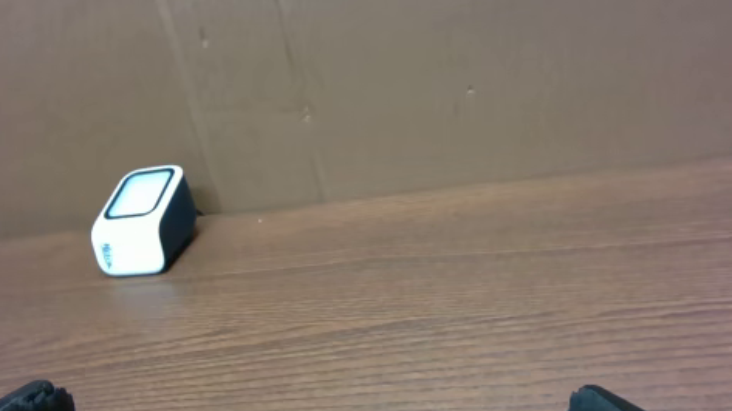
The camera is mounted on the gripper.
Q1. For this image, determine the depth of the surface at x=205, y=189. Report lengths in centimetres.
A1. 67.9

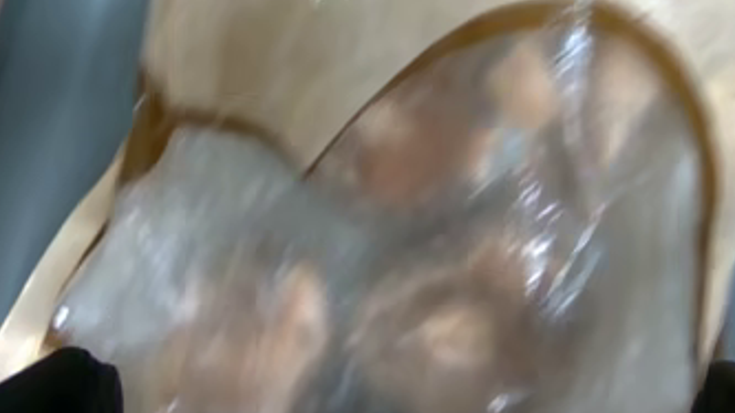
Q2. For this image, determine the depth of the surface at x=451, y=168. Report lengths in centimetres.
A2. 12.6

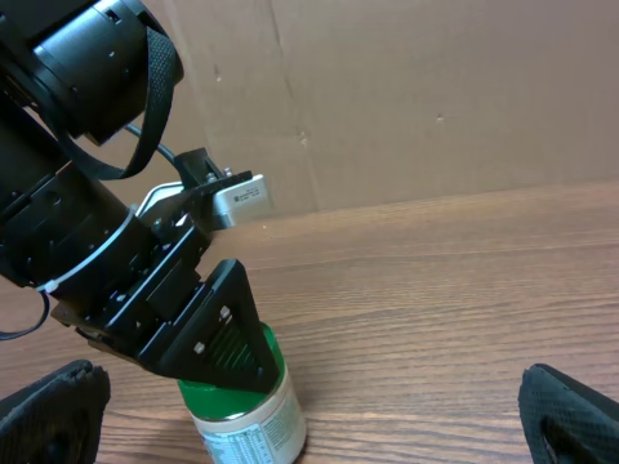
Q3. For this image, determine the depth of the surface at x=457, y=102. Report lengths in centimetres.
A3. 54.0

